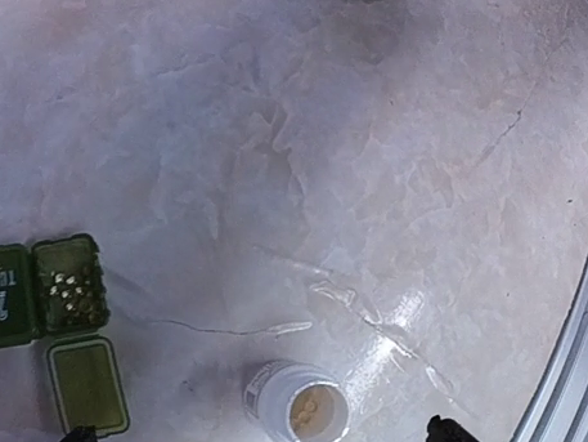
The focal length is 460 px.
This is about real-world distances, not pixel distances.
**Question:** For the log: distance between pixel (107, 40) and pixel (467, 173)?
**Answer:** 222 mm

**Question:** Need the closer of pixel (467, 173) and pixel (485, 36) to the camera.
**Answer:** pixel (467, 173)

**Question:** How far does pixel (319, 159) lie from the point of view of this shot?
**Answer:** 236 mm

**Question:** Tell me the distance between the camera and pixel (501, 143).
**Answer:** 275 mm

**Question:** Length of the straight line joining pixel (553, 316) and pixel (390, 143)?
**Answer:** 150 mm

**Question:** How far away from the viewer does pixel (390, 143) sit?
**Answer:** 251 mm

**Question:** Checking: how far is pixel (553, 316) from my camera right now?
**Answer:** 251 mm

